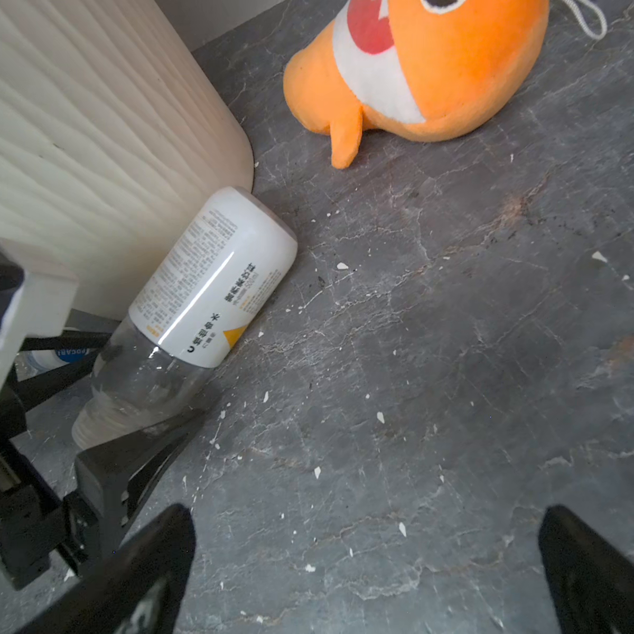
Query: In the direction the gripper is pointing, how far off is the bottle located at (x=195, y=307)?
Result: 5.6 in
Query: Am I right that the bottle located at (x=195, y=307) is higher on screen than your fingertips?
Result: Yes
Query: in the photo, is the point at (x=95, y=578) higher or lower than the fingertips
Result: Lower
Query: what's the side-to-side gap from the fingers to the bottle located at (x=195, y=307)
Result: Left by 4.2 in
